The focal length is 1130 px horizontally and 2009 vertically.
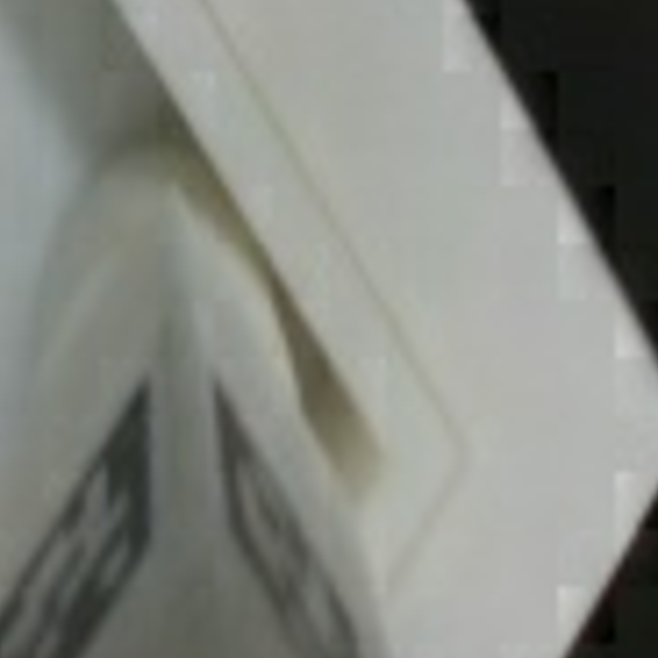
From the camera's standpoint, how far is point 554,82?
0.531 ft

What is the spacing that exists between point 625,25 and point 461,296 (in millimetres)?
44

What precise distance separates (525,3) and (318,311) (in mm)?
47

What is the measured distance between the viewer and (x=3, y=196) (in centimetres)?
14.8

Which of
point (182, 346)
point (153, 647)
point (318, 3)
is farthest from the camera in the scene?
point (318, 3)

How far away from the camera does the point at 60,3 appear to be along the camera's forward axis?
14.5 centimetres

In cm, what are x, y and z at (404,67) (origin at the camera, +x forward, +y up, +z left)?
(12.7, 1.7, -0.8)

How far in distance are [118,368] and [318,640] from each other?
26 mm

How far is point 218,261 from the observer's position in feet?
0.419

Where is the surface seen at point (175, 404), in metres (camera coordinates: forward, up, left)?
(0.095, -0.004, 0.013)

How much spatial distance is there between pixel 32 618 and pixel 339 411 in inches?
2.02

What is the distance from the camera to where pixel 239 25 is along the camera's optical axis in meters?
0.123

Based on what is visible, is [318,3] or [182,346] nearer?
[182,346]

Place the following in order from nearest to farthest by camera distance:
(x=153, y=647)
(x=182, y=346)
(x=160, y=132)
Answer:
(x=153, y=647)
(x=182, y=346)
(x=160, y=132)

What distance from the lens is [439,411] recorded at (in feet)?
0.446

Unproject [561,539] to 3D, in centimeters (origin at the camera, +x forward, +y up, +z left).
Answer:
(14.2, -1.4, -2.8)

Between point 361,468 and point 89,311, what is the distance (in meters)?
0.035

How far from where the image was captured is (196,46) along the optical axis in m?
0.123

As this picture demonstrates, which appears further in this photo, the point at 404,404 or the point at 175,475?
the point at 404,404

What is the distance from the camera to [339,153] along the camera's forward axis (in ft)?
0.420

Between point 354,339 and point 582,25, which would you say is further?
point 582,25

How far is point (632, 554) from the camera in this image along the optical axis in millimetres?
178

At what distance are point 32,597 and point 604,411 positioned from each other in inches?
2.88
